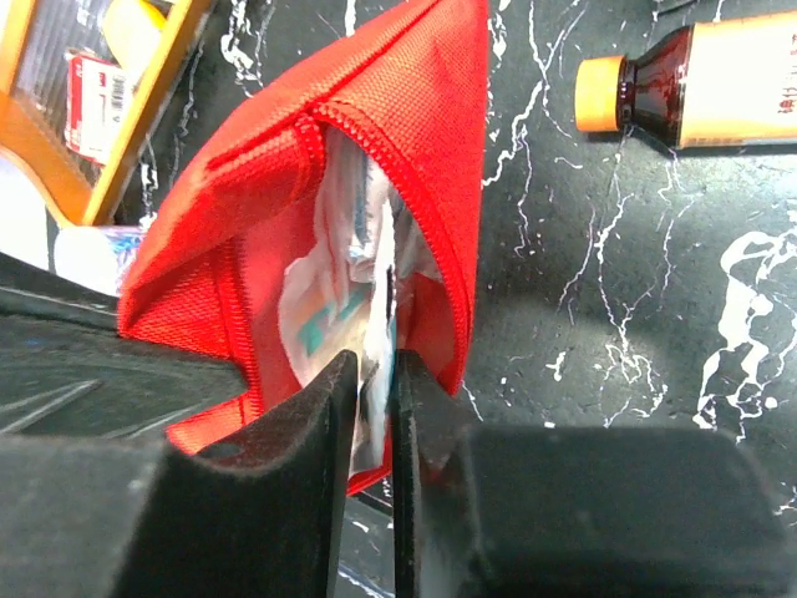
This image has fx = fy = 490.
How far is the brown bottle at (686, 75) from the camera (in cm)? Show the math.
Physical size: about 4.1 cm
Opposite edges: (684, 28), (689, 146)
Size in pixels = sqrt((689 - 684)^2 + (146 - 28)^2) = 118 px
Distance = focal length * physical size / size in pixels = 490 * 4.1 / 118 = 17.0 cm
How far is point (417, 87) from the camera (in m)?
0.10
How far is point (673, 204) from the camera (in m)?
0.22
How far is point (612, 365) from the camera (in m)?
0.24
